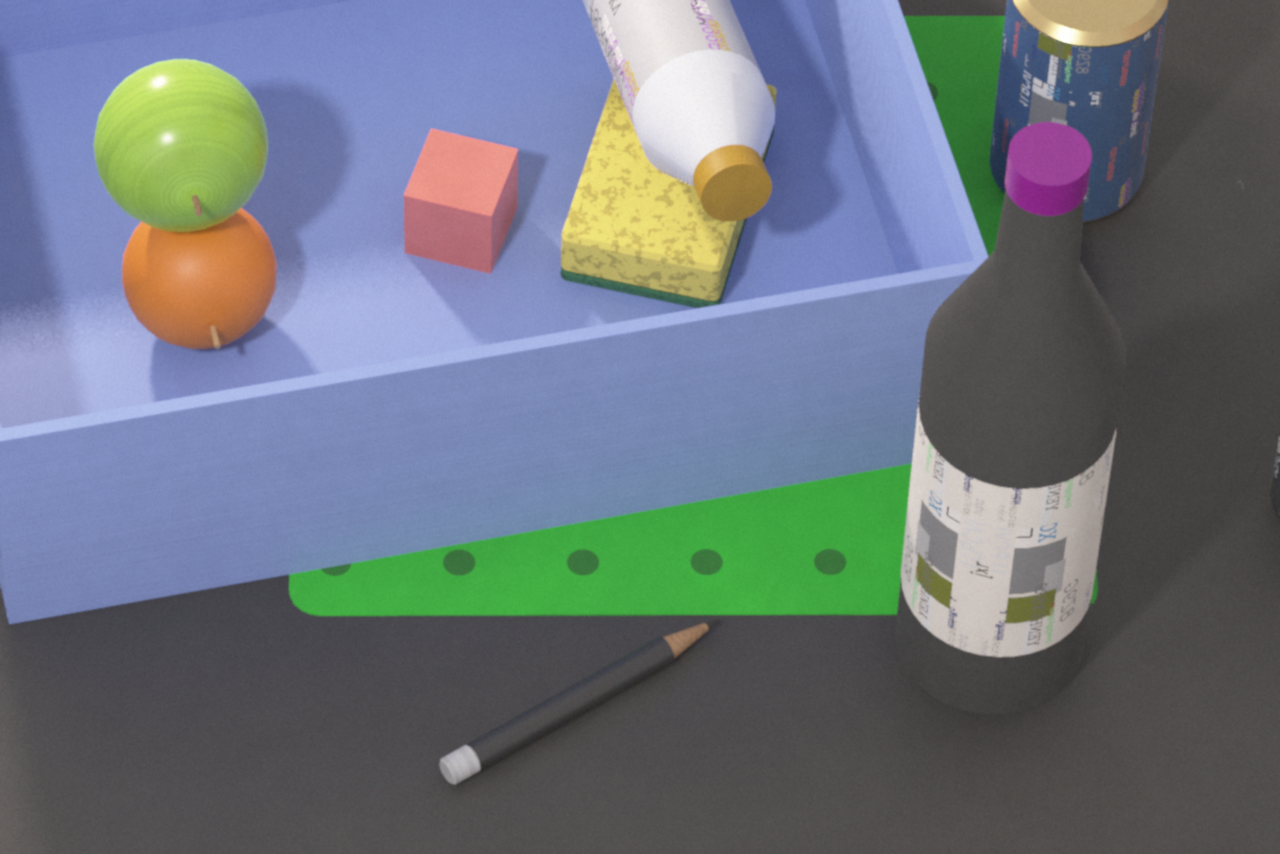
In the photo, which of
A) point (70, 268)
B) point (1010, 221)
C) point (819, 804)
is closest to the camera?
point (1010, 221)

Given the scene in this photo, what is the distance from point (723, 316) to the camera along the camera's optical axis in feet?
7.355

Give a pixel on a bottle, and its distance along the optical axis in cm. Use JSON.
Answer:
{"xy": [1013, 451], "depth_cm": 213.8}

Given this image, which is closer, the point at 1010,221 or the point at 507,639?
the point at 1010,221

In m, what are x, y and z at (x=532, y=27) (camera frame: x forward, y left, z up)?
(2.486, 0.047, 0.174)

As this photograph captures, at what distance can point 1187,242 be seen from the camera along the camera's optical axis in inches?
95.50

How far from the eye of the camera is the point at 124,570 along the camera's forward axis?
2.281 metres

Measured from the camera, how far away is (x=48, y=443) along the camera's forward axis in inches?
86.78

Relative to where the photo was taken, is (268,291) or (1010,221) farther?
(268,291)

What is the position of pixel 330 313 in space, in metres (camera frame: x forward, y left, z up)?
(2.387, 0.129, 0.047)

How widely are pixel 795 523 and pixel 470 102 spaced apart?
259 millimetres

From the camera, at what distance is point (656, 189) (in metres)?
2.394

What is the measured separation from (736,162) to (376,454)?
19.6cm

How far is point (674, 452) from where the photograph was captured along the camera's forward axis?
230.5 centimetres

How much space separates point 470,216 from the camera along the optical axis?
237.6 centimetres

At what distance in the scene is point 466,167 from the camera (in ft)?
7.832

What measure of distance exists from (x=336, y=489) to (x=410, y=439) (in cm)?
3.9
